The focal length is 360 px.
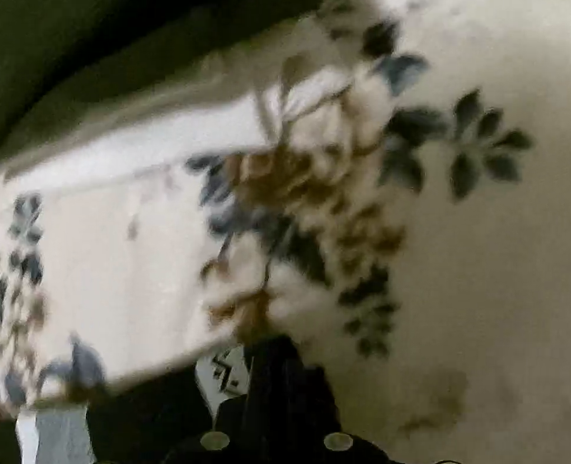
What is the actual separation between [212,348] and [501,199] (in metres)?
0.14

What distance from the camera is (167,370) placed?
167 millimetres

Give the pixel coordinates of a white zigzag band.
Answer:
[228,374]

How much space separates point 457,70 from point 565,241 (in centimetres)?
8.5

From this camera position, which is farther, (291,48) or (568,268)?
(291,48)

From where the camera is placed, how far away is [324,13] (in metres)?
0.16

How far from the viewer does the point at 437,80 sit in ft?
0.46

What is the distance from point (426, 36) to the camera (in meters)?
0.14

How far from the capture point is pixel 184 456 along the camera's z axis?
71mm

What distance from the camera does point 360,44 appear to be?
0.501 ft

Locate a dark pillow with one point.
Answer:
[72,24]

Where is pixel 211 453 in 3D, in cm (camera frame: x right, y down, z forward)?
(-1.7, 5.1, 7.2)

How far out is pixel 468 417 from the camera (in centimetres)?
11.6

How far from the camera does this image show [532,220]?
4.75 inches

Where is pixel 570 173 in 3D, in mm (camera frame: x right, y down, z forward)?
(118, -29, 116)

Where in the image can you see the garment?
(60, 441)

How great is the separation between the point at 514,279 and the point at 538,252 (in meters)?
0.01

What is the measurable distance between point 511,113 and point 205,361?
0.18 metres
